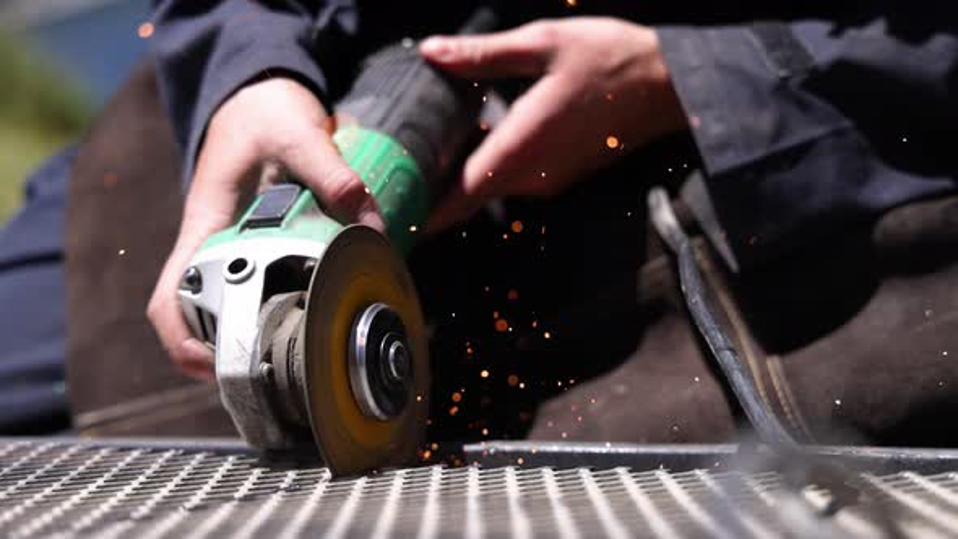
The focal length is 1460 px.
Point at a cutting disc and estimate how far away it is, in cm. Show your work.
Pixel: (327, 353)
Edge pixels: (356, 226), (366, 470)
Size in the image = sqrt((366 - 356)^2 + (470 - 226)^2) = 244 px
Physical size ≈ 11.1 cm
Distance from the camera = focal length * physical size / size in the image = 1460 * 11.1 / 244 = 66.4 cm
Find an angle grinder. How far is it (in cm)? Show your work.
Pixel: (336, 281)
Edge pixels: (278, 447), (479, 12)
Size in the image = sqrt((479 - 278)^2 + (447 - 12)^2) = 479 px
Physical size ≈ 22.1 cm
Distance from the camera = focal length * physical size / size in the image = 1460 * 22.1 / 479 = 67.4 cm
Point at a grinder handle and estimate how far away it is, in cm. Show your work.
Pixel: (409, 125)
Edge pixels: (390, 239), (478, 10)
Size in the image = sqrt((478 - 390)^2 + (239 - 10)^2) = 245 px
Physical size ≈ 13.7 cm
Distance from the camera = focal length * physical size / size in the image = 1460 * 13.7 / 245 = 81.6 cm
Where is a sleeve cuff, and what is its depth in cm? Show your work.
Pixel: (749, 138)
Edge pixels: (723, 28), (778, 249)
Size in the image = sqrt((778 - 723)^2 + (249 - 28)^2) = 228 px
Physical size ≈ 12.8 cm
Distance from the camera = focal length * physical size / size in the image = 1460 * 12.8 / 228 = 82.0 cm
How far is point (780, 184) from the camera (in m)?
0.81
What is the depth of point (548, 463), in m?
0.70
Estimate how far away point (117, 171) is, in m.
1.09
